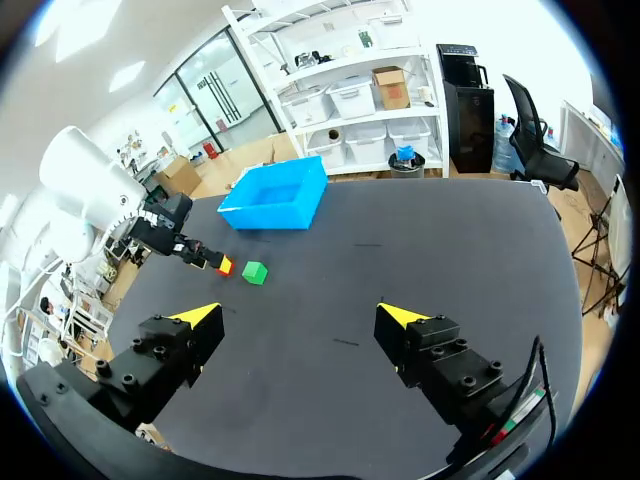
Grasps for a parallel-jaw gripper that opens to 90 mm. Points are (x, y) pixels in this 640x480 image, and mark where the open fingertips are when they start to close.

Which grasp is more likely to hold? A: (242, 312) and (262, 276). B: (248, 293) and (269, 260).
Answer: B

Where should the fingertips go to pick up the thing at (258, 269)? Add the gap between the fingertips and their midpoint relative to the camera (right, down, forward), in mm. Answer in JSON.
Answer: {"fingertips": [[250, 291], [266, 260]], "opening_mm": 68, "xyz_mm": [-91, 77, 373]}

